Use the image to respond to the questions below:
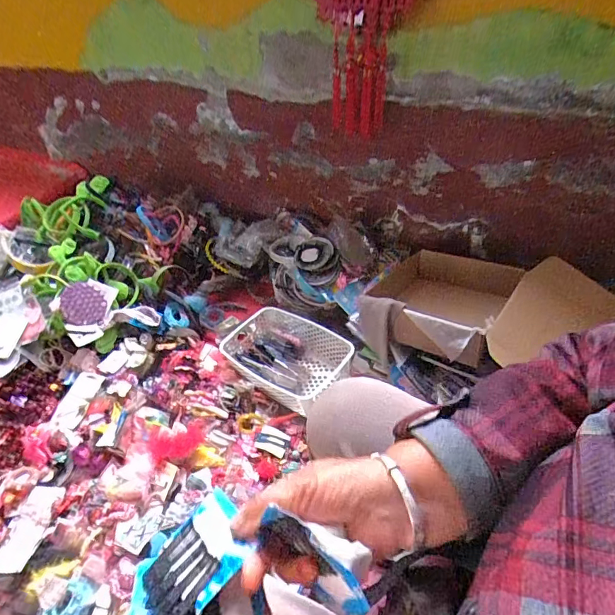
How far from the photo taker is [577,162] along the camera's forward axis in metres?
1.039

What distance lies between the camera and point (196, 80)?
132.8cm

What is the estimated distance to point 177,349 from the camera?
1102 mm

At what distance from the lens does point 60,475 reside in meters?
0.854

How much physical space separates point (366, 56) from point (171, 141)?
2.587 feet

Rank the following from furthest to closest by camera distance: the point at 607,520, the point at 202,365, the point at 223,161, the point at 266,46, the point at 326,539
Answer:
1. the point at 223,161
2. the point at 266,46
3. the point at 202,365
4. the point at 326,539
5. the point at 607,520

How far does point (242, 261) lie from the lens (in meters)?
1.323

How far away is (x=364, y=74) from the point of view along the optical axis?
107.4 centimetres

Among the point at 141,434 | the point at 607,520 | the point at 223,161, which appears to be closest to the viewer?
the point at 607,520

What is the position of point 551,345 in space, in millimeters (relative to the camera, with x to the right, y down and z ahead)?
(207, 32, 361)

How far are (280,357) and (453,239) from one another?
25.51 inches

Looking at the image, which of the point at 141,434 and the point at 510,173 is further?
the point at 510,173

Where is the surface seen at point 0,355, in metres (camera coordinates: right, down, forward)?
(-0.692, 0.109, 0.956)

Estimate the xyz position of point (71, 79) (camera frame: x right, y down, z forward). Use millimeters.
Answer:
(-836, -806, 1501)

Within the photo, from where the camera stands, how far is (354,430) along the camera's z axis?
0.441 metres

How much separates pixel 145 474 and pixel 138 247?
0.719m

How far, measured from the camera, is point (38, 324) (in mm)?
1016

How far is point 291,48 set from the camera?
1300 mm

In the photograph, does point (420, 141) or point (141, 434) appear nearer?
point (141, 434)

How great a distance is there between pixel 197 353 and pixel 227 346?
0.080 meters

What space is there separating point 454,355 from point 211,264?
2.658 feet

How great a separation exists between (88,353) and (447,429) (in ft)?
3.143

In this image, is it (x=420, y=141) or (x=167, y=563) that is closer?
(x=167, y=563)
